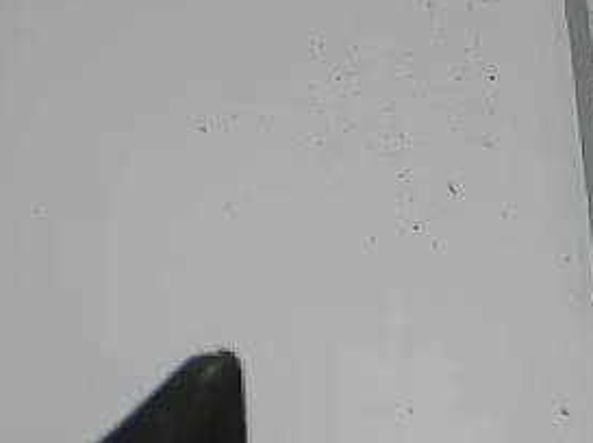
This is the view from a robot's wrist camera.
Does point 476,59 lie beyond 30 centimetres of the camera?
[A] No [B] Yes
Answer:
B
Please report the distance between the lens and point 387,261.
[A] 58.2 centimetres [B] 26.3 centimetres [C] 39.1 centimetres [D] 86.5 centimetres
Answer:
C
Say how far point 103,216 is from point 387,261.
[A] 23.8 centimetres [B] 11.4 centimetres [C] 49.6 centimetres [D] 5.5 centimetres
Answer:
B
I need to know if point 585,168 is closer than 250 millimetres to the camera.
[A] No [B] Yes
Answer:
A
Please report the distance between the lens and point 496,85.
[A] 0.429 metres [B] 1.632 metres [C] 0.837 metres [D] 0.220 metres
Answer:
A
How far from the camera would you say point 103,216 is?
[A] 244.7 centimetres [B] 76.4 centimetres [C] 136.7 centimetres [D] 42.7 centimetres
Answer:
D
